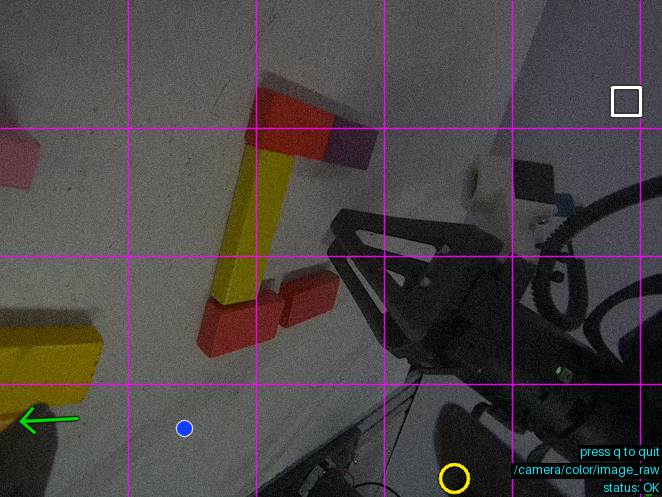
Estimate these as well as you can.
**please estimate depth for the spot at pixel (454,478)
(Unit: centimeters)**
10.1 centimetres or so.

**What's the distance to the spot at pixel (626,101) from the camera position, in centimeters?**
55.9 centimetres or so.

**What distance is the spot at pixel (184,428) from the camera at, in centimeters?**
About 26.0 centimetres.

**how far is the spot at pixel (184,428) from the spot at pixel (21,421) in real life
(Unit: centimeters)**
Straight line: 20.3 centimetres.

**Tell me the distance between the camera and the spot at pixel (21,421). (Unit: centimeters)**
About 7.6 centimetres.

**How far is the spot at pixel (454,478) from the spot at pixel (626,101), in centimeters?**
It comes to 61.1 centimetres.

